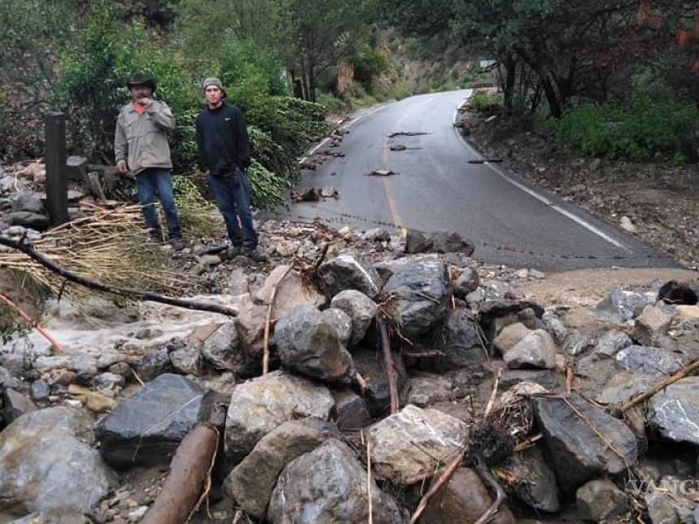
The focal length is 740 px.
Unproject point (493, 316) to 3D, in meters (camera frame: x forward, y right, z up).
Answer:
(4.93, 0.96, -0.36)

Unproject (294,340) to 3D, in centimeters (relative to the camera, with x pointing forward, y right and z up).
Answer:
(392, -29, -41)

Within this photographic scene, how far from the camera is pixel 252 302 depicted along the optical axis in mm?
4681

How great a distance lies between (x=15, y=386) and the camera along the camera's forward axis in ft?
14.7

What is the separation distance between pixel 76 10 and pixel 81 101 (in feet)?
22.3

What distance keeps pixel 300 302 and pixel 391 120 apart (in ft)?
83.6

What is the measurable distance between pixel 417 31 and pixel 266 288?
15.3m

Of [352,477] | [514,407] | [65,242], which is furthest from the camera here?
[65,242]

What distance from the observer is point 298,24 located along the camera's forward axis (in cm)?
2589

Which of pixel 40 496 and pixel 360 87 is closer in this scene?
pixel 40 496

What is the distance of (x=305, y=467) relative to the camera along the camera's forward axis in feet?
10.7

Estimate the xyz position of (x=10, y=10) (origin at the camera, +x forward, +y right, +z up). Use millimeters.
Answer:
(12712, -5678, 4230)

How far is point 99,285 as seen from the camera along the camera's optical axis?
517cm

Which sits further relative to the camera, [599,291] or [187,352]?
[599,291]

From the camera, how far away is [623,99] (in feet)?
63.8

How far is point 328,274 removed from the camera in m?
4.84

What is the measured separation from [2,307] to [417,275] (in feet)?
9.20

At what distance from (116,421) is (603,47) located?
13955 mm

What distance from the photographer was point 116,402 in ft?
14.8

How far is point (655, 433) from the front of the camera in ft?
12.7

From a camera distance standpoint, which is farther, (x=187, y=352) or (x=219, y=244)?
(x=219, y=244)

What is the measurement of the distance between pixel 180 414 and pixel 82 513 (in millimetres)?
643

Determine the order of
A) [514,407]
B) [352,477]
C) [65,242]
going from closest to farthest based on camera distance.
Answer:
[352,477] → [514,407] → [65,242]
